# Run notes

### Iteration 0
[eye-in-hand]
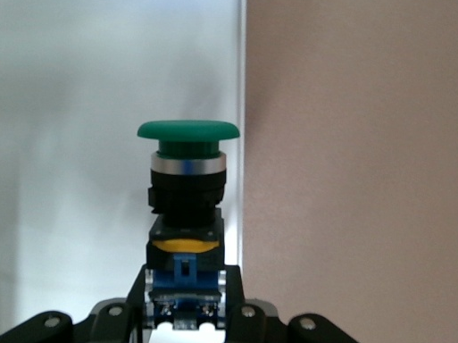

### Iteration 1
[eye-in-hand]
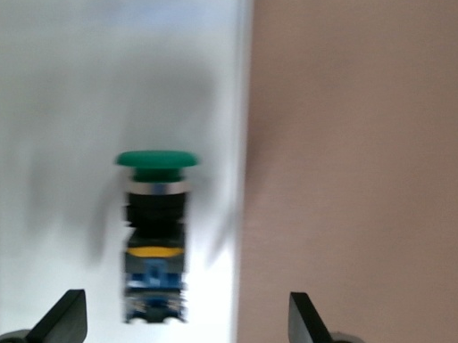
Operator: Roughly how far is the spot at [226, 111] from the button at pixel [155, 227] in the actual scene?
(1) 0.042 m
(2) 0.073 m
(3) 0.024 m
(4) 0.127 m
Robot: 2
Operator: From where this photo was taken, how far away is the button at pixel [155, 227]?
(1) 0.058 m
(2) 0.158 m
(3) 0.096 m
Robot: 2
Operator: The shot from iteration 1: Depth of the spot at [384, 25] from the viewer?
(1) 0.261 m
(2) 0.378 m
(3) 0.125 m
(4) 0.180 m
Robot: 1
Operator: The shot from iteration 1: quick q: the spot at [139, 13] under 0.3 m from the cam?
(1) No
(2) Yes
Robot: 2
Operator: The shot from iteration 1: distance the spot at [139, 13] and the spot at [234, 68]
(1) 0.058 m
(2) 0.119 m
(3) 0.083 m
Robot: 1
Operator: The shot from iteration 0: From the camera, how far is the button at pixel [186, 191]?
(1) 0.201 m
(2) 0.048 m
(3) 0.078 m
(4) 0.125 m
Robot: 4
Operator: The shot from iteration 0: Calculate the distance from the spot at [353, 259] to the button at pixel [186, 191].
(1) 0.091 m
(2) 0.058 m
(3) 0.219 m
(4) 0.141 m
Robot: 3
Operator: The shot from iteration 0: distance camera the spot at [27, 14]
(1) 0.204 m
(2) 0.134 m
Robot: 1
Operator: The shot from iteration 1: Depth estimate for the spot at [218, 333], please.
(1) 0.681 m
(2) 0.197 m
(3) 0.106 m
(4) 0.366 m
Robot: 2
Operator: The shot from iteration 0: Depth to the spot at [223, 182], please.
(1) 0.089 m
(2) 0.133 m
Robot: 2
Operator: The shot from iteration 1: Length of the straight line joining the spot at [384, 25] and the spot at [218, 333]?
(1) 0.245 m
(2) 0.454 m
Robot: 1
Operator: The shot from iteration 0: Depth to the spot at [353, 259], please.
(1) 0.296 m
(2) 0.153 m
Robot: 1
